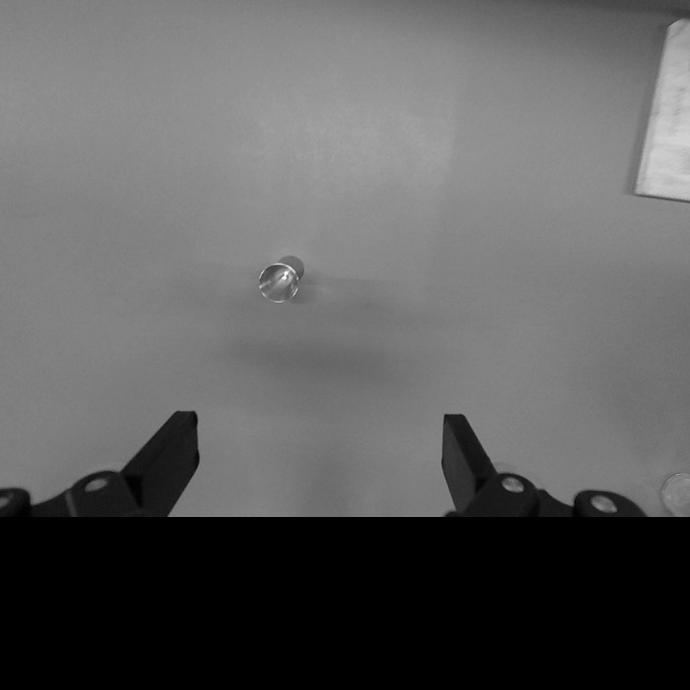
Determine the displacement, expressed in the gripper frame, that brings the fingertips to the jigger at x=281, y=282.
Left 0.072 m, up 0.007 m, forward 0.353 m.
